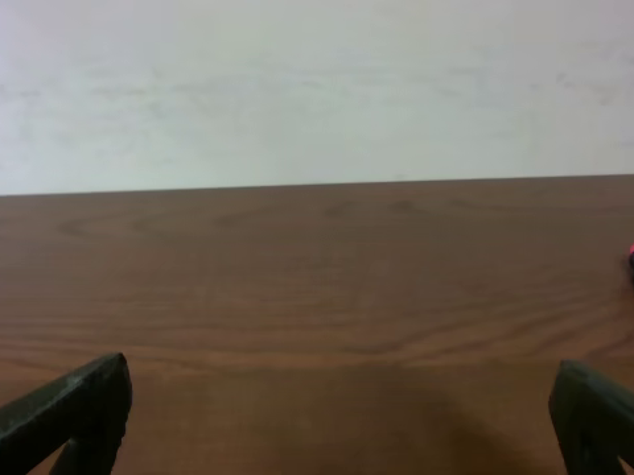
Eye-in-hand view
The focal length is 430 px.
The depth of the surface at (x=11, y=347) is 364 mm.
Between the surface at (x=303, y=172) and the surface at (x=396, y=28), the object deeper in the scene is the surface at (x=303, y=172).
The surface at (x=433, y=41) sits 517 mm from the camera.
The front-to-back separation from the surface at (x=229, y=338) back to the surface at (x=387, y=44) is 164 mm.
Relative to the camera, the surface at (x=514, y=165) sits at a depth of 595 mm.
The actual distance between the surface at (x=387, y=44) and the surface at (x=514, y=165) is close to 249 mm.
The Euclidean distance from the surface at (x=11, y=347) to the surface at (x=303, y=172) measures 383 mm.
